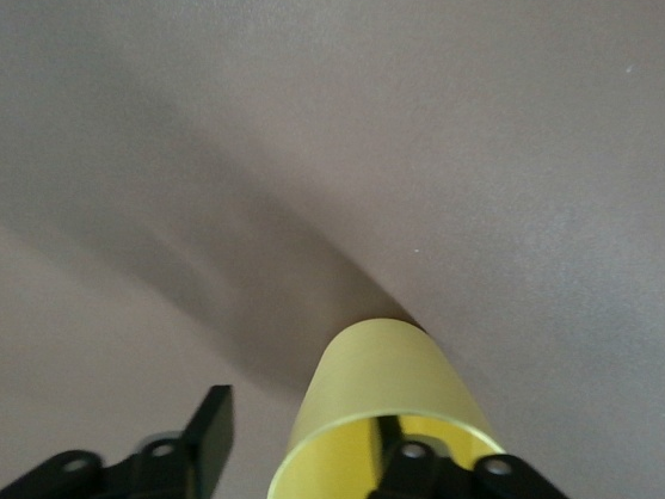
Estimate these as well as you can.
Tell me the distance from the viewpoint to the spot at pixel (327, 491). (Unit: inches)
6.7 inches

Need depth of the cup at (382, 382) from the camera. (Unit: inches)
5.7 inches

So how far away from us is the spot at pixel (121, 197) in this picture (inches)?
7.8 inches

What is the distance between the camera and the spot at pixel (331, 295) (inches)?
8.1 inches

Between the cup at (382, 382) and the spot at pixel (331, 295), what's the distance (inches)?
2.6 inches

how far away is the spot at pixel (287, 12) from the camera in this shot
(Unit: inches)
6.8 inches

